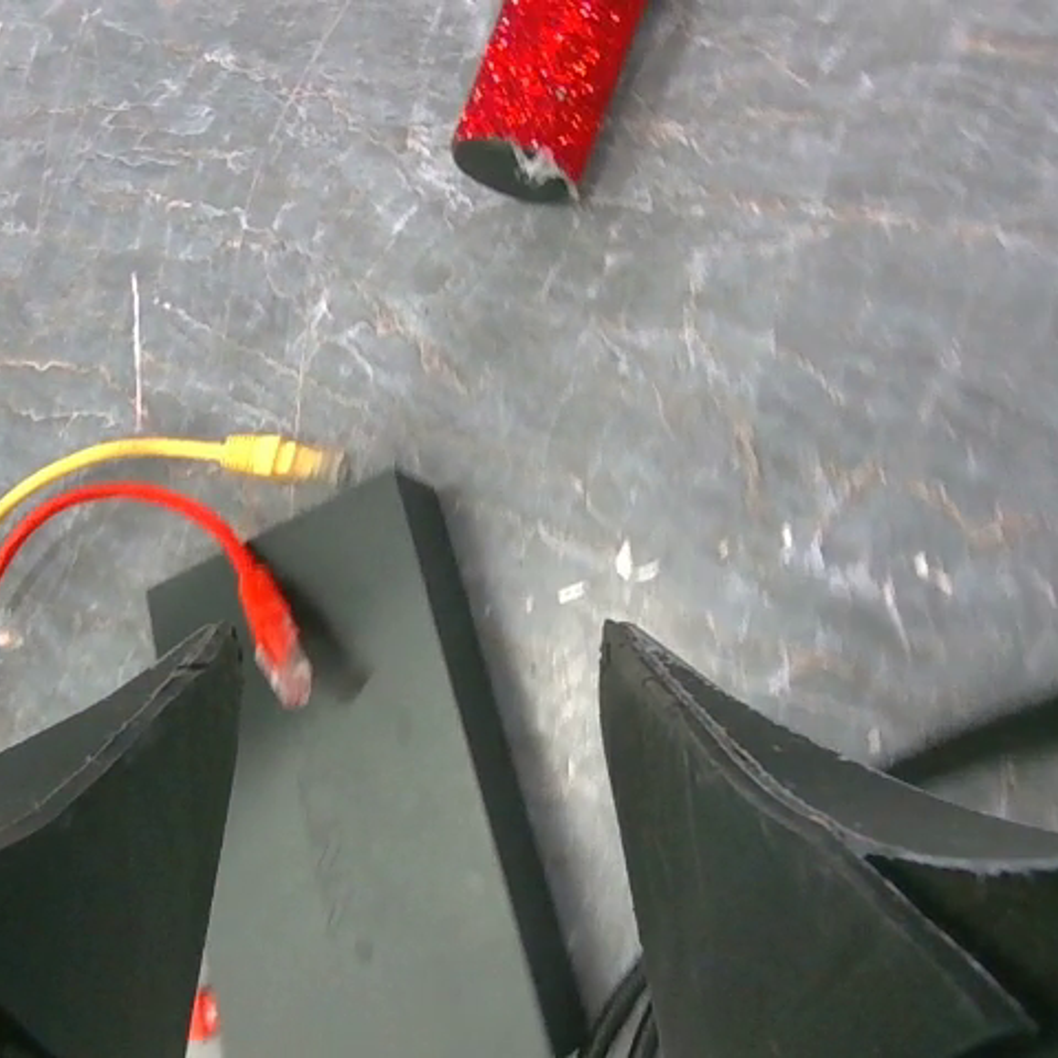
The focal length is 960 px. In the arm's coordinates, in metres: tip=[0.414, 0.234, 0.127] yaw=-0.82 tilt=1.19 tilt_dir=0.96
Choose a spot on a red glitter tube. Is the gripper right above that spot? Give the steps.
Red glitter tube: pixel (554, 91)
Spot straight below the gripper: (636, 697)
Offset right in the image ≈ -0.004 m
Offset up in the image ≈ 0.165 m
Image right, in the arm's axes = (cos(yaw), sin(yaw)) = (cos(-0.82), sin(-0.82)) = (0.682, -0.731)
Image up, in the arm's axes = (-sin(yaw), cos(yaw)) = (0.731, 0.682)
Move = offset right × image right + offset up × image up = -0.004 × (0.682, -0.731) + 0.165 × (0.731, 0.682) = (0.118, 0.115) m
New position = tip + move = (0.414, 0.234) + (0.118, 0.115) = (0.532, 0.349) m
Length of the move = √(0.118² + 0.115²) = 0.165 m
Lined up (within 0.02 m)? 0.165 ≥ 0.02, so no
